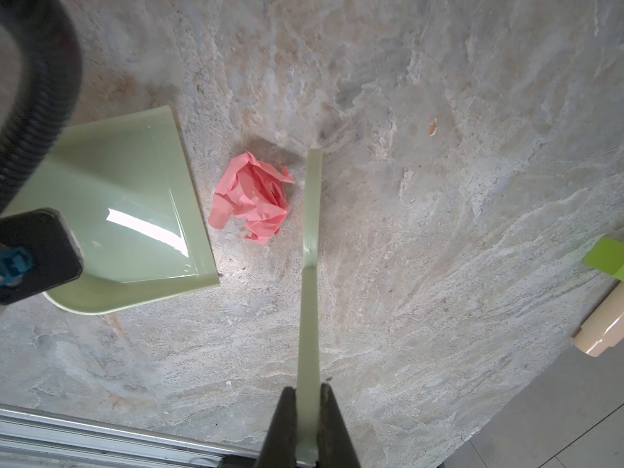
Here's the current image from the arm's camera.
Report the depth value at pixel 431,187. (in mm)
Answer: Around 235mm
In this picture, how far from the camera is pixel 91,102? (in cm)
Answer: Around 17.1cm
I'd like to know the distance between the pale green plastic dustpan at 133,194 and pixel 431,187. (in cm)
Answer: Around 24.1cm
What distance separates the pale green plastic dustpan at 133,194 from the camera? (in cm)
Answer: Around 19.5cm
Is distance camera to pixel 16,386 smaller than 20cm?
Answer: No
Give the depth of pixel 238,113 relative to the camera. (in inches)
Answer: Around 7.4in
